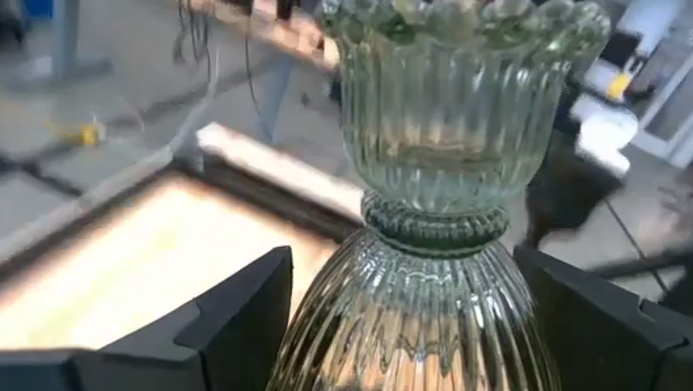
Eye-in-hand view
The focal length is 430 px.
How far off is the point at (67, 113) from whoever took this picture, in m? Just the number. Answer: 2.193
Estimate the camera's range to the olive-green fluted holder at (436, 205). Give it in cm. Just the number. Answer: 8.0
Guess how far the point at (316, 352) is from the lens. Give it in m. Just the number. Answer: 0.083
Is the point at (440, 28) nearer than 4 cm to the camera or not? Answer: no
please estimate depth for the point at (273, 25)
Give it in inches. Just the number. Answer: 74.9
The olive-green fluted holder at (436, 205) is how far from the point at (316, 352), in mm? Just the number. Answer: 37
